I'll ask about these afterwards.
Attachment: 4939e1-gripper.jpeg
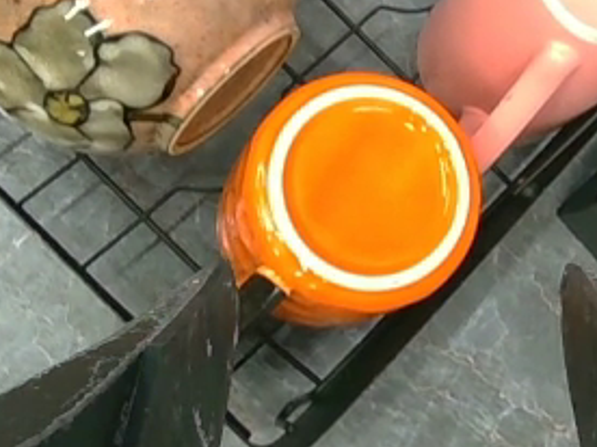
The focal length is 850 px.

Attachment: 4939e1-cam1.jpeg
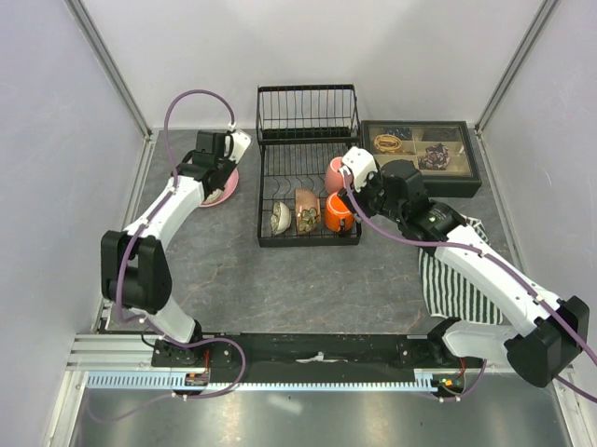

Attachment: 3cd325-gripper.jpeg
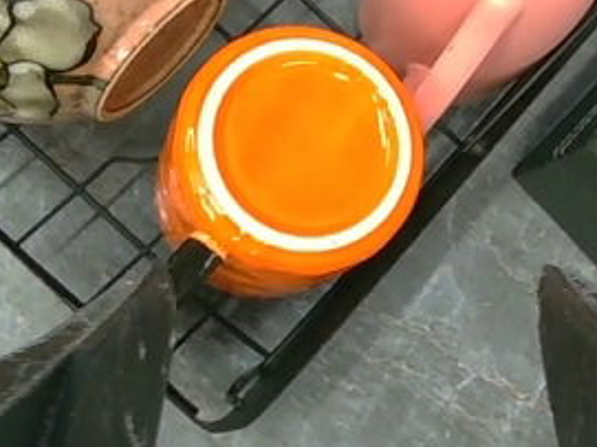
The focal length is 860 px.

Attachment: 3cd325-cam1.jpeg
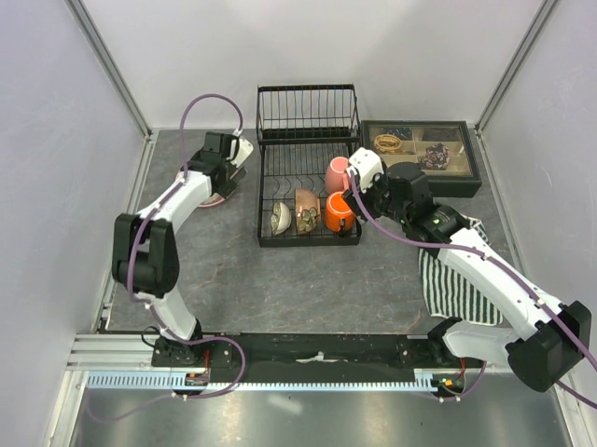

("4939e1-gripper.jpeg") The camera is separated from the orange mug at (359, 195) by 285 mm.
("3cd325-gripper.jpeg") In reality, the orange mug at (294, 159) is 81 mm wide.
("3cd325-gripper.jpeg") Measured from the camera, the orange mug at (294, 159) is 277 mm away.
